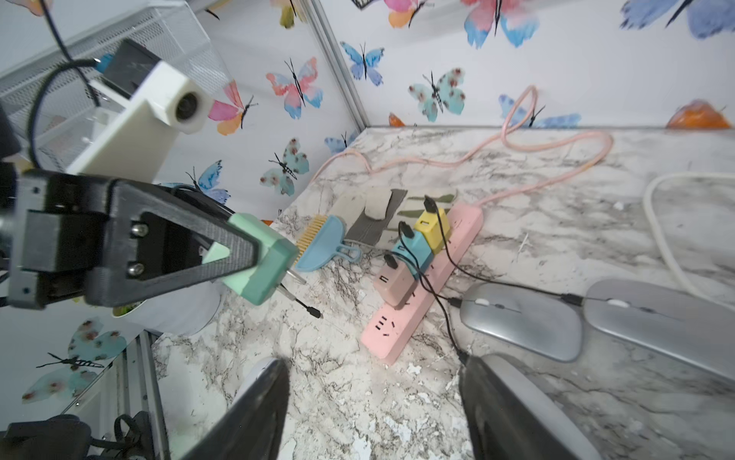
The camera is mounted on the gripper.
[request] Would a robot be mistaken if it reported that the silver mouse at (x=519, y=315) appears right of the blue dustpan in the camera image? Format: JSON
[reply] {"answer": "no"}
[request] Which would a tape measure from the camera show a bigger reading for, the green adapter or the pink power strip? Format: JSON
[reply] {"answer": "the pink power strip"}
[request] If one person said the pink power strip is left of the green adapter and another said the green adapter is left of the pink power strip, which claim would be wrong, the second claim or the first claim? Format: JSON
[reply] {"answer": "the first claim"}
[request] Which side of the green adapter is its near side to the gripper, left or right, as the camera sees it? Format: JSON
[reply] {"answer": "right"}
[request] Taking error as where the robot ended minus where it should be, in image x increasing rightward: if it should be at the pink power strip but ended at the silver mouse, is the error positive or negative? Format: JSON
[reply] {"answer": "positive"}
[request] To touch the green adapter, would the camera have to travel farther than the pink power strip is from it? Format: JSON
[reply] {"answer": "no"}
